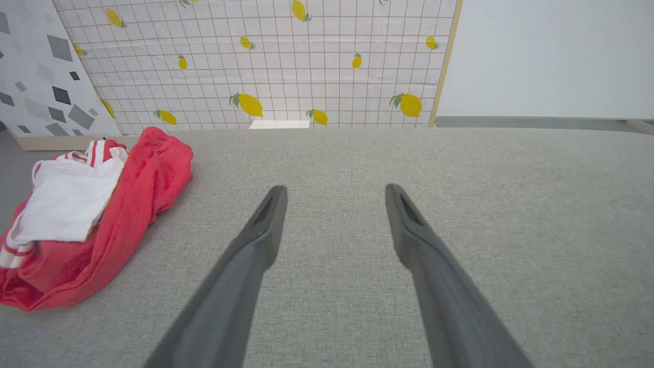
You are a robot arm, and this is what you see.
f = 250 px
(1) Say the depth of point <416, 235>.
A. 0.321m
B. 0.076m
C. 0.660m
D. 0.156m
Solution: B
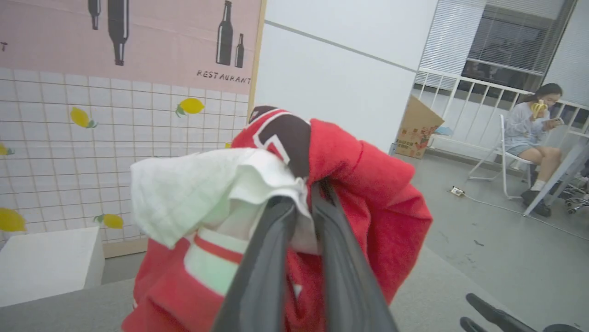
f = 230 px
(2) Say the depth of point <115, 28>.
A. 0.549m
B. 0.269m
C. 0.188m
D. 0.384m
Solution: A
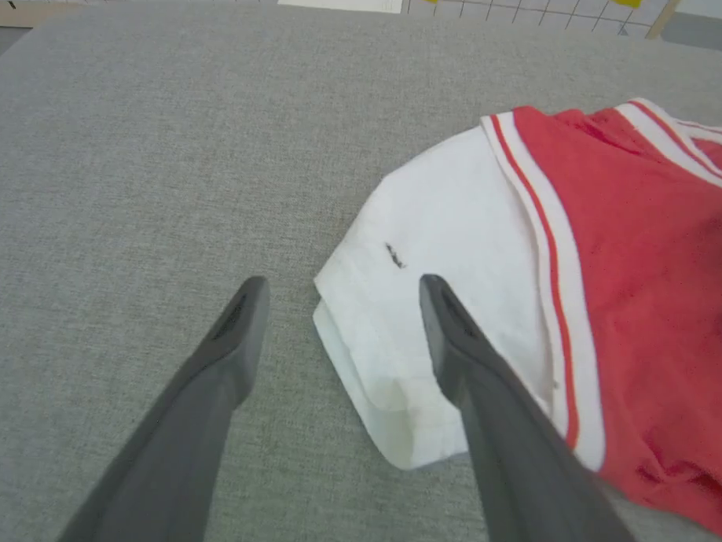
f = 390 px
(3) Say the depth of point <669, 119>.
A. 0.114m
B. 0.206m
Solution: B
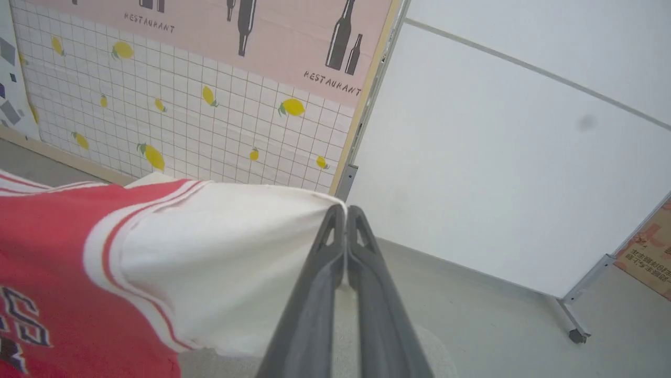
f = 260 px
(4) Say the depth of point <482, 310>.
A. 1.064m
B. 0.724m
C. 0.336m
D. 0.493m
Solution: A
